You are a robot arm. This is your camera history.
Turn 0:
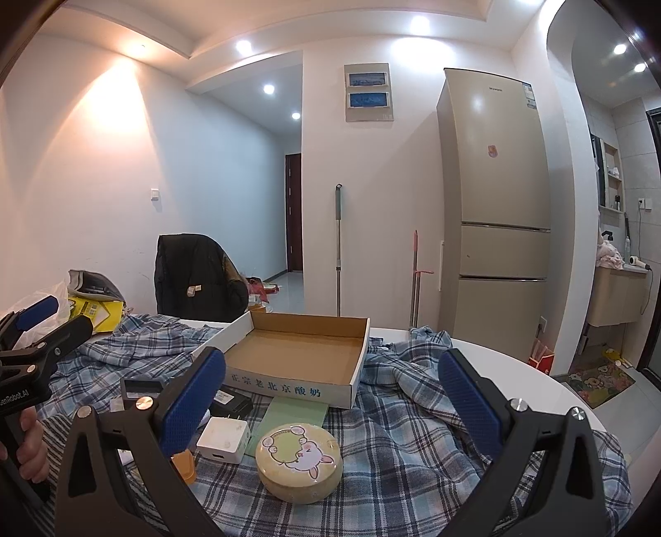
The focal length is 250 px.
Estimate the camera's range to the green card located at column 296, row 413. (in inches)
approx. 10.4 inches
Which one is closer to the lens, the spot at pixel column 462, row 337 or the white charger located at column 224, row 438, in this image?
the white charger located at column 224, row 438
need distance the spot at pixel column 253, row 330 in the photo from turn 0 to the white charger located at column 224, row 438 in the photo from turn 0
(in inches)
approx. 11.8 inches
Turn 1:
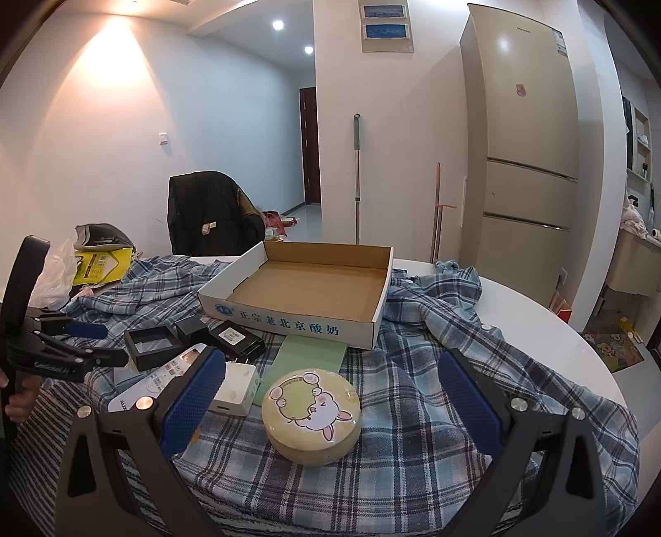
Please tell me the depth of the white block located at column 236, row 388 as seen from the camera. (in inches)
approx. 7.9 inches
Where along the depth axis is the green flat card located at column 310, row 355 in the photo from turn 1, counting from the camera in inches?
approx. 10.1 inches
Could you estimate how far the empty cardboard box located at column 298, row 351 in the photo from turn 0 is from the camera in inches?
approx. 16.3 inches
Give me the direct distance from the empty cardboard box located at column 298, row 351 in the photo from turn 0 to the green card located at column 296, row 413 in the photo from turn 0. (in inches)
approx. 6.1 inches
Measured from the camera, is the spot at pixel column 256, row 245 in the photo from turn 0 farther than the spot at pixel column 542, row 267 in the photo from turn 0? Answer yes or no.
yes
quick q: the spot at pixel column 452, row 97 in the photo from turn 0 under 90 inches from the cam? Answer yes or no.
yes
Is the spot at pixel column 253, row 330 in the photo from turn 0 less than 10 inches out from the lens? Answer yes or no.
no
